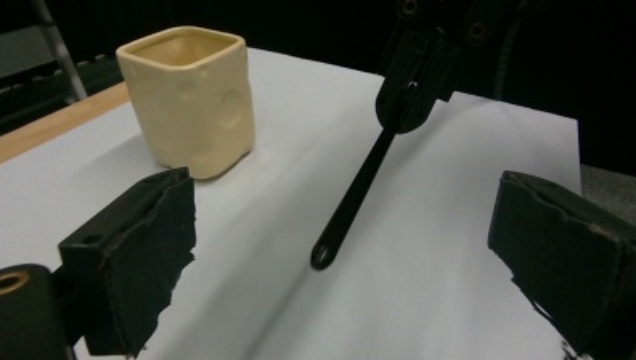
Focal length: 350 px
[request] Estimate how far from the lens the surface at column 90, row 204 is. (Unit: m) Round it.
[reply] 0.29 meters.
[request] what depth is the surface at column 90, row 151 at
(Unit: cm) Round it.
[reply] 35 centimeters.
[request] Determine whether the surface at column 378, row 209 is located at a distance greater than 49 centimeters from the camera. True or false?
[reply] False.
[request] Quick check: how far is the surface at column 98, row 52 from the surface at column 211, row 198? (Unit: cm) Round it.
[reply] 219 centimeters.
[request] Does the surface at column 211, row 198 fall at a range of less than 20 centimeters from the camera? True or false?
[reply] False.
